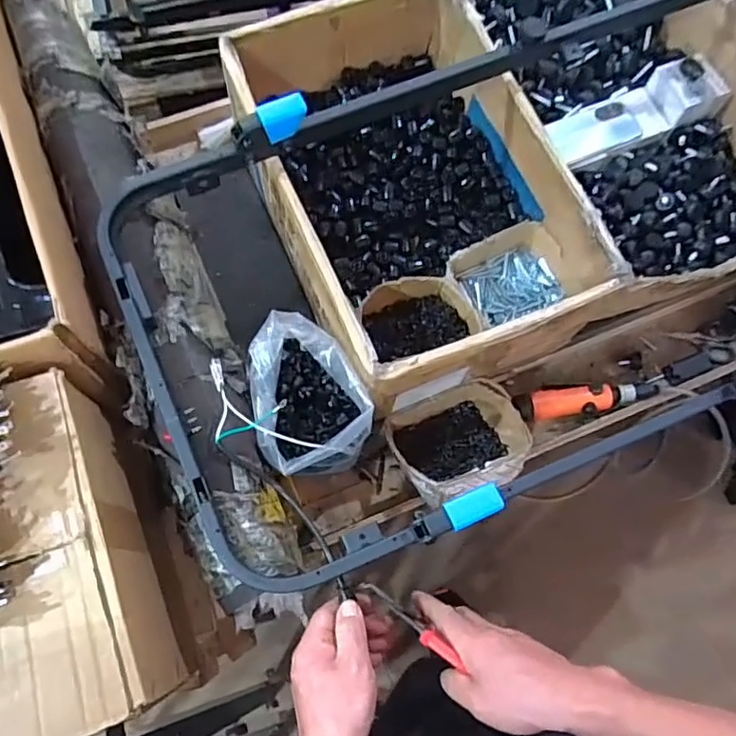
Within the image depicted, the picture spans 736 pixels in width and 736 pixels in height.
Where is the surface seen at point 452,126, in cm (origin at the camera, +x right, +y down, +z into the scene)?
(12.1, -35.0, 91.3)

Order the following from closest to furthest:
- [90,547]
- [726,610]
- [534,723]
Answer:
[534,723] < [90,547] < [726,610]

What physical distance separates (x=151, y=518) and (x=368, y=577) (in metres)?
0.836

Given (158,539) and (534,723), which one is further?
(158,539)

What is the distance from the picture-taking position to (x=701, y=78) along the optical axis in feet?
3.031

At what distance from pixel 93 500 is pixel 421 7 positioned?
0.810 metres

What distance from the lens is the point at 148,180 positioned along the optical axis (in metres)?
0.676

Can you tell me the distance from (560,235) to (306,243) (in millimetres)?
350

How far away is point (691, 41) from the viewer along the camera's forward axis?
0.967 metres

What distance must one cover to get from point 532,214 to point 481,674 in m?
0.632

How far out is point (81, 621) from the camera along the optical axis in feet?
1.587

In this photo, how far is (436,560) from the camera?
135.2 cm

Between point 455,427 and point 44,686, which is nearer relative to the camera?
point 44,686

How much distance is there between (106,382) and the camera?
25.59 inches

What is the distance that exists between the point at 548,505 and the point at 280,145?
1061 mm

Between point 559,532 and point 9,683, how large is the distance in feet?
4.014

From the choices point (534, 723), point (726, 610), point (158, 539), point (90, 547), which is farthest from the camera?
point (726, 610)

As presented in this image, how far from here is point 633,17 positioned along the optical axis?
949 millimetres

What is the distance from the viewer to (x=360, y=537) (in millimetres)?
546

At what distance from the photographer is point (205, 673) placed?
2.340 ft

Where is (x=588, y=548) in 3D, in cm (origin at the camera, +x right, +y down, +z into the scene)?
(53.0, 44.5, 140.1)

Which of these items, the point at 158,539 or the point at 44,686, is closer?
the point at 44,686

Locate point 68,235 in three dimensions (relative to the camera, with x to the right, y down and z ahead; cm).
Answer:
(-35.7, -15.3, 68.8)
